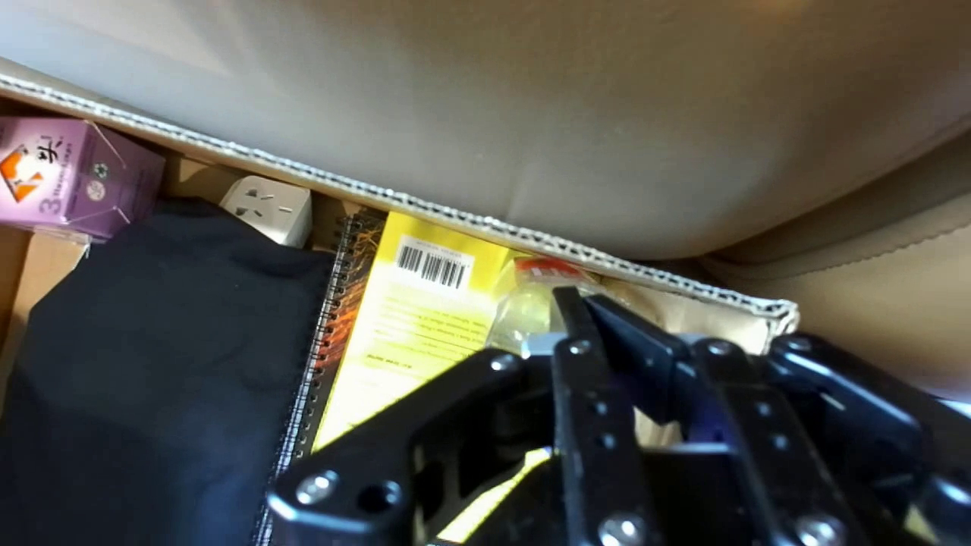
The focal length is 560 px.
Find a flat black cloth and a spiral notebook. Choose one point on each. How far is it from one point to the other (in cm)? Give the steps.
Flat black cloth: at (175, 342), depth ~ 35.0 cm
Spiral notebook: at (315, 349), depth ~ 33.5 cm
Gap across the image ~ 9.2 cm
Depth gap = 35.0 - 33.5 = 1.5 cm
Total distance = sqrt(gap across the image**2 + depth gap**2) = sqrt(9.2**2 + 1.5**2) = 9.3 cm
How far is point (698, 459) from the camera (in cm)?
9.3
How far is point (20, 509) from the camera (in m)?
0.354
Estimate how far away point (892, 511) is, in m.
0.097
